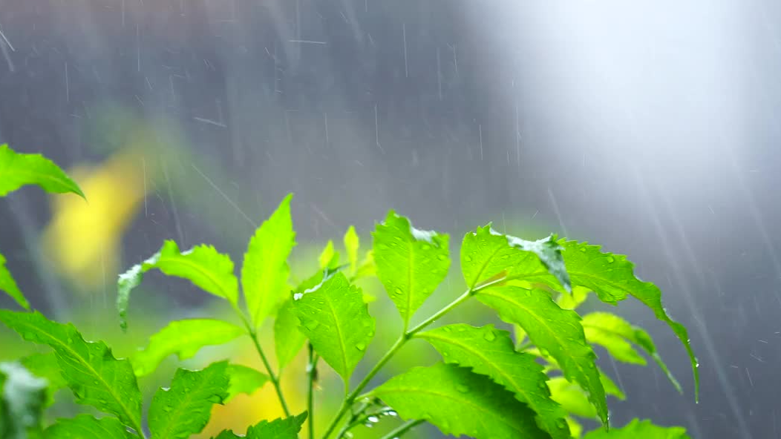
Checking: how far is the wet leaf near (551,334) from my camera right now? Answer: roughly 0.356 meters
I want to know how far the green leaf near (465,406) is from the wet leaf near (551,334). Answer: roughly 0.040 meters
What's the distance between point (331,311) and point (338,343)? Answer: roughly 0.014 meters
